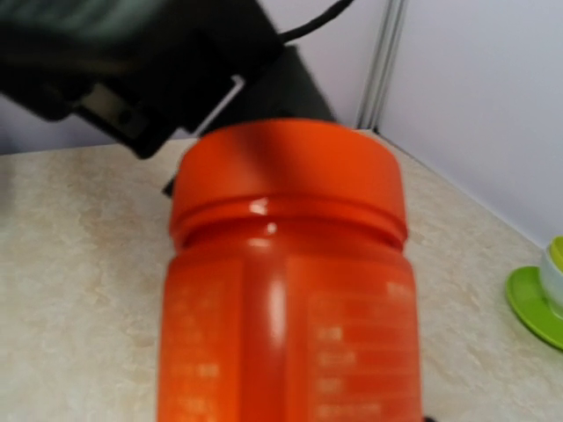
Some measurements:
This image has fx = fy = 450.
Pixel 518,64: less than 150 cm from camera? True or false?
true

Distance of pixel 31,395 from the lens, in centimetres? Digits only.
29.3

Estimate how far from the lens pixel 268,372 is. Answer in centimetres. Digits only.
6.2

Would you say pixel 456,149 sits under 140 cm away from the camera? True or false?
true

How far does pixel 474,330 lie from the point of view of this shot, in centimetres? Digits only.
43.7

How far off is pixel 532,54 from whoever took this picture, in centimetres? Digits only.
61.0

